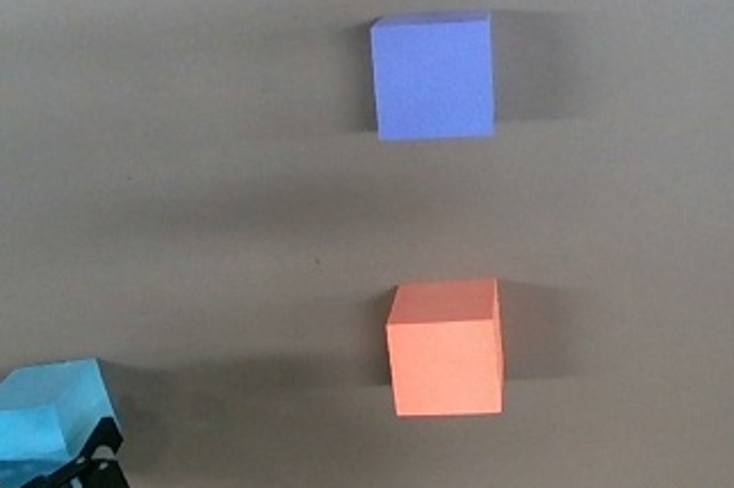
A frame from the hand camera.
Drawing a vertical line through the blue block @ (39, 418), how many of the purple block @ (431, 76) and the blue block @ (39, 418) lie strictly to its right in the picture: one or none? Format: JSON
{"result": "one"}
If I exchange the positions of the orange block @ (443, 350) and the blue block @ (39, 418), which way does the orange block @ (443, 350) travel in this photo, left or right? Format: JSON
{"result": "left"}
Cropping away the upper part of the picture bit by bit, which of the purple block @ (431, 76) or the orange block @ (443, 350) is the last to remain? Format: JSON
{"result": "the orange block"}
